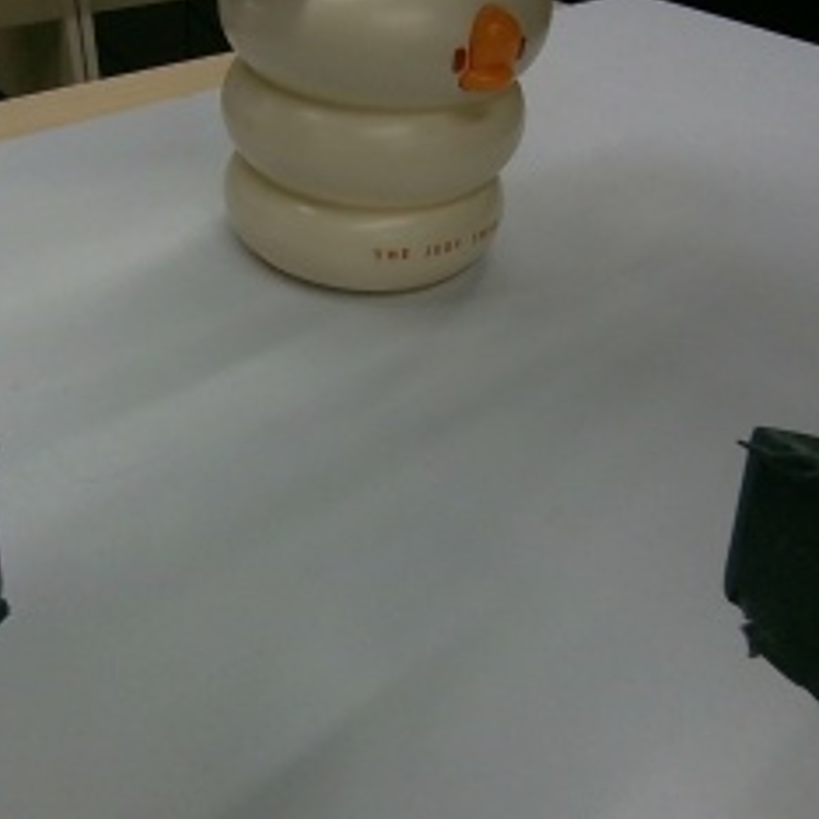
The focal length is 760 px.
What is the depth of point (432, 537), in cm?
19.8
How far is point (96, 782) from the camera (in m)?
0.151
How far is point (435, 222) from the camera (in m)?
0.250
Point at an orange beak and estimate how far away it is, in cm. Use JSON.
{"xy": [488, 57], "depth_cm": 21.0}
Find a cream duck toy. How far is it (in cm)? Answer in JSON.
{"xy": [369, 85], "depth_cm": 21.8}
